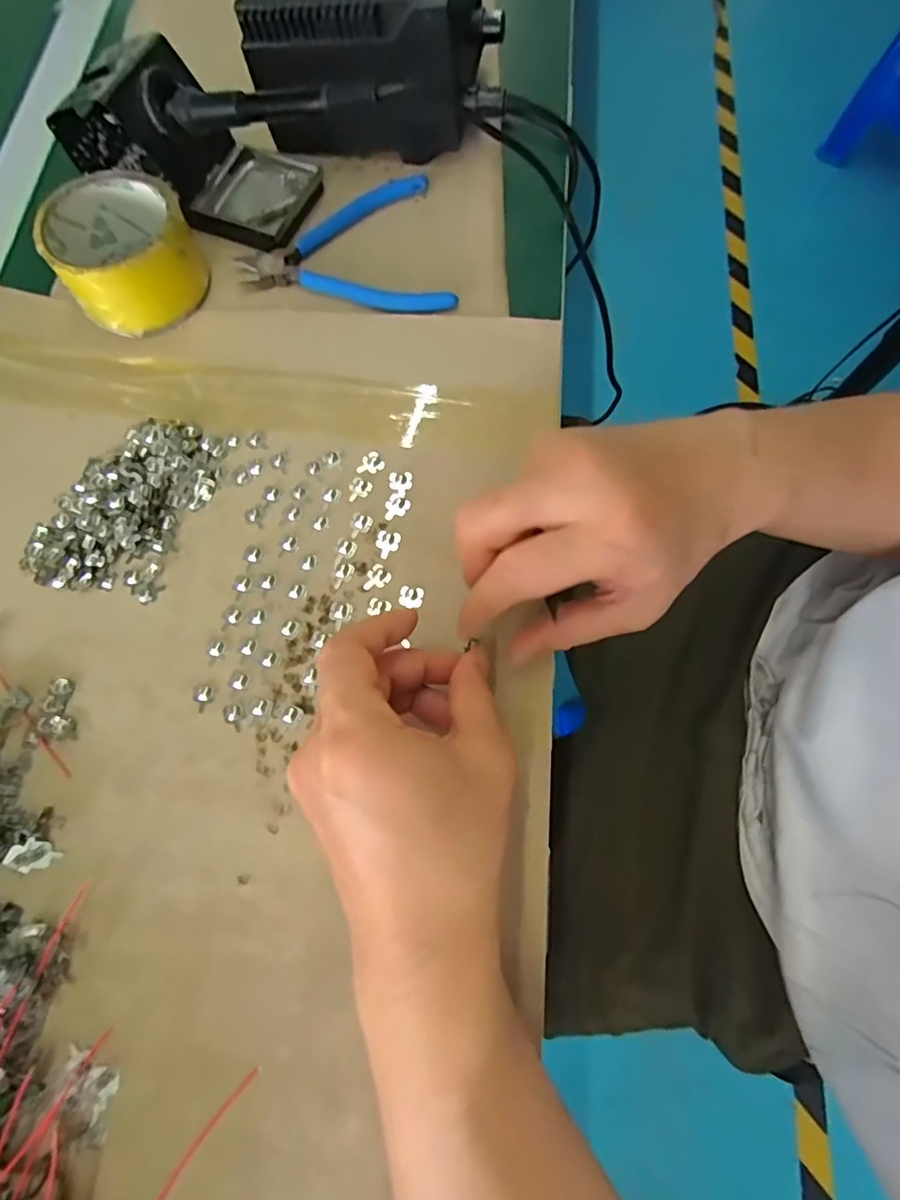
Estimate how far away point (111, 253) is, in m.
0.327
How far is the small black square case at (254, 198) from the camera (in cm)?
38.2
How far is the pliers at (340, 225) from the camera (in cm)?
37.3
